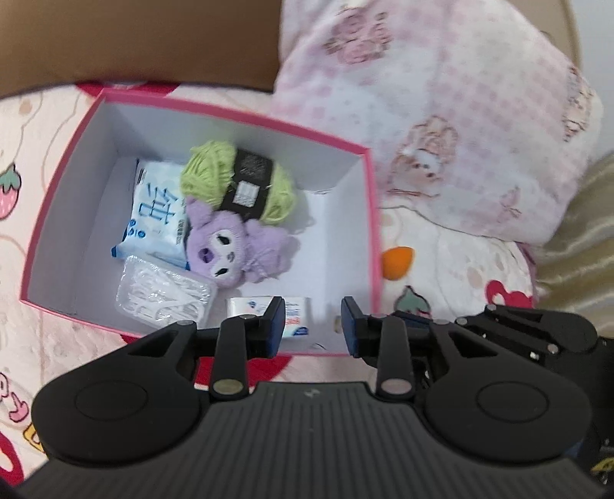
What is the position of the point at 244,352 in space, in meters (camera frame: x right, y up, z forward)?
(-0.019, -0.034, 0.078)

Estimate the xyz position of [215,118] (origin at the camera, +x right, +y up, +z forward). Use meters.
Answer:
(-0.090, 0.114, 0.247)

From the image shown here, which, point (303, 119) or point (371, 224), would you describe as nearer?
point (371, 224)

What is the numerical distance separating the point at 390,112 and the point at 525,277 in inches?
18.98

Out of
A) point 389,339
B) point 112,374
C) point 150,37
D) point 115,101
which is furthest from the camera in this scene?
point 150,37

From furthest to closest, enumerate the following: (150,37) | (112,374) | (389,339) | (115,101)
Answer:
(150,37)
(115,101)
(389,339)
(112,374)

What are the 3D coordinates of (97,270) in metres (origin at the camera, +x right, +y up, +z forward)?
(-0.222, -0.035, 0.238)

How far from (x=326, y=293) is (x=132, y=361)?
0.274 metres

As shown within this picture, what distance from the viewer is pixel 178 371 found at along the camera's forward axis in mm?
66

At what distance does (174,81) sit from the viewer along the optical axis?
33.7cm

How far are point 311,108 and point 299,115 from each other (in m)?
0.016

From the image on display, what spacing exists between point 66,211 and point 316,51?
0.304 metres

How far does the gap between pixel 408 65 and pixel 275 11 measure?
6.68 inches

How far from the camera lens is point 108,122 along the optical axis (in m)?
0.228

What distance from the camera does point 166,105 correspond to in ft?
0.744

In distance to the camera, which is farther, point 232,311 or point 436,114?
point 436,114

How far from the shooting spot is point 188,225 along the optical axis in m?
0.275

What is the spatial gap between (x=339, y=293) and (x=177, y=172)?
224mm

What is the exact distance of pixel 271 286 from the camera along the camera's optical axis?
1.016 feet

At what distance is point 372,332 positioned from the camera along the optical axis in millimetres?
106

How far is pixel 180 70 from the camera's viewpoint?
0.317 m

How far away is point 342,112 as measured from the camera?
0.301 metres

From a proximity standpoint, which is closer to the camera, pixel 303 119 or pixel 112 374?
pixel 112 374
